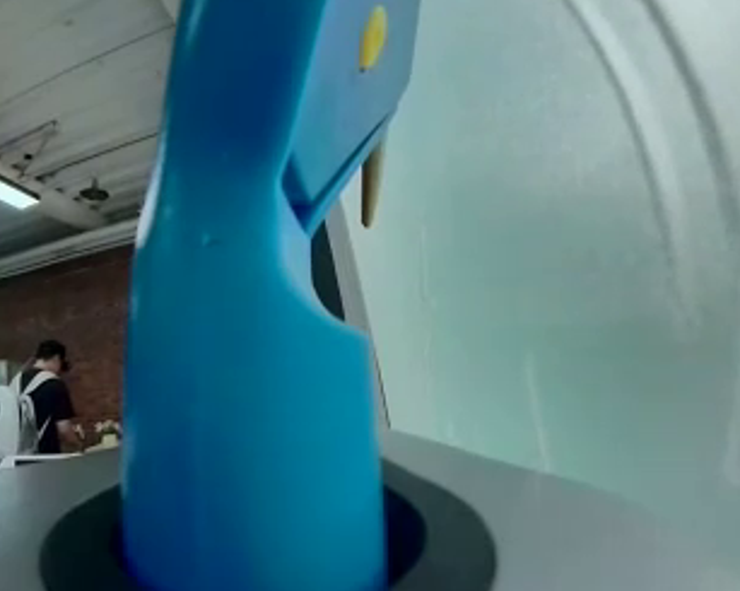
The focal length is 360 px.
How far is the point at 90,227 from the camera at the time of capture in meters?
2.667

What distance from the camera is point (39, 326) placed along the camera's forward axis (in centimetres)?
263.7

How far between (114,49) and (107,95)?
0.367 m

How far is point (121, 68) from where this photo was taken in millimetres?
1370

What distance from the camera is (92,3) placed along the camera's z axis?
95.3 centimetres

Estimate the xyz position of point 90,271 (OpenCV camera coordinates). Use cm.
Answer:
(-257.1, -14.9, 276.4)

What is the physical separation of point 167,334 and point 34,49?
212.4 centimetres

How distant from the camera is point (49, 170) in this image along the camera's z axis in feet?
6.267

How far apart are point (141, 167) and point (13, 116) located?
106.0 centimetres

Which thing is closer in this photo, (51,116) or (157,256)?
(157,256)

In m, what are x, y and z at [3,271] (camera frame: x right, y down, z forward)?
(-3.560, -0.096, 2.485)

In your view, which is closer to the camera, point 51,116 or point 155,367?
point 155,367

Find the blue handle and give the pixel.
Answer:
(268, 114)

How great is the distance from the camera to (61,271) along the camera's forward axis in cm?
272.4

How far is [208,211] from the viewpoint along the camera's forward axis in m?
0.054

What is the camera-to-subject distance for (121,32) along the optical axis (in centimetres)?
116.4

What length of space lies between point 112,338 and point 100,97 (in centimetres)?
210.5
